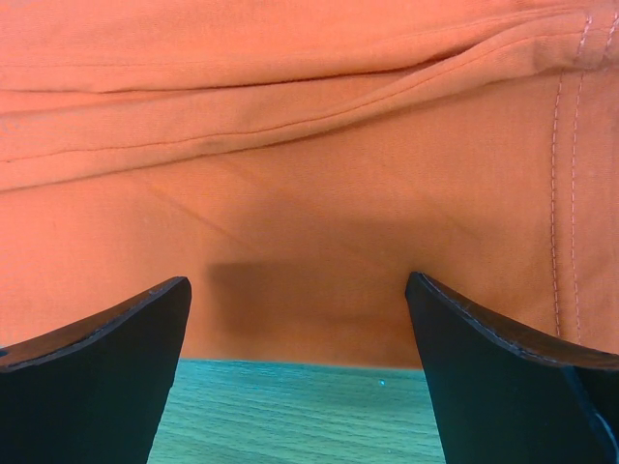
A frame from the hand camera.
The range from the camera to the spot at x=1, y=248 is 180 mm.
The spot at x=118, y=176 is at a depth of 163 mm.
The depth of the spot at x=332, y=305 minus the depth of the spot at x=461, y=93 comes out to 23 mm.
The distance between the lens and the spot at x=269, y=156 is 150 mm.
The spot at x=442, y=348 lies at a distance from the spot at x=118, y=176 of about 144 mm.
